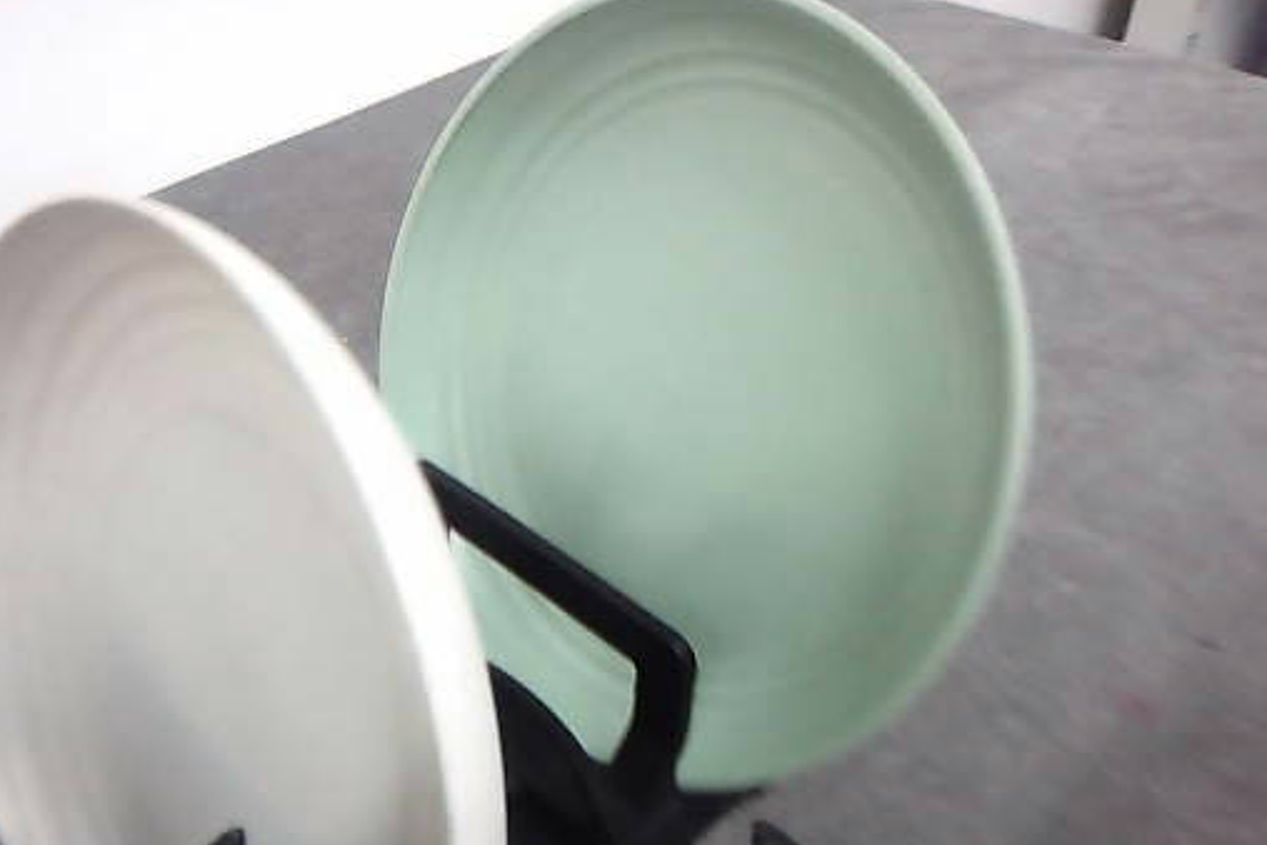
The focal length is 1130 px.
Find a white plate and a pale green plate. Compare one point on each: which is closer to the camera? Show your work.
White plate: at (203, 618), depth ≈ 24.5 cm
Pale green plate: at (708, 323), depth ≈ 30.1 cm
Comparison: 24.5 < 30.1
Answer: white plate
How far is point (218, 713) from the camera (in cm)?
24.8
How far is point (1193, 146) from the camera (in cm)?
59.6
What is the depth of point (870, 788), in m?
0.334
